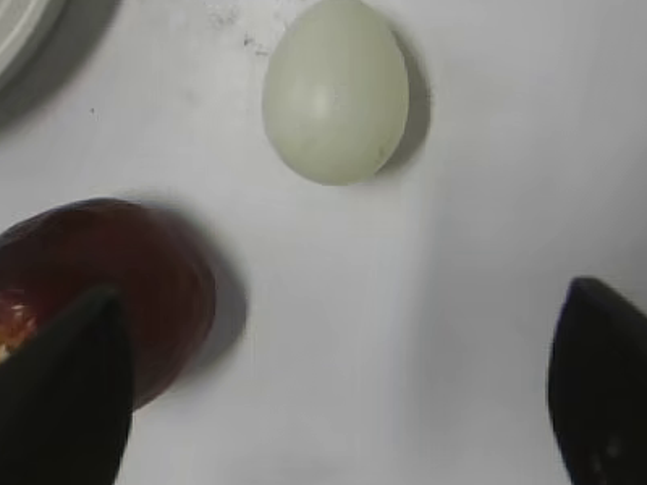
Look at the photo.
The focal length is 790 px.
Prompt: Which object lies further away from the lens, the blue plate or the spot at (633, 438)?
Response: Not in view.

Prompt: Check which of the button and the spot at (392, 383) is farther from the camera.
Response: Can't see any button.

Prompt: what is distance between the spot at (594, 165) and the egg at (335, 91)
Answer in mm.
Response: 96 millimeters.

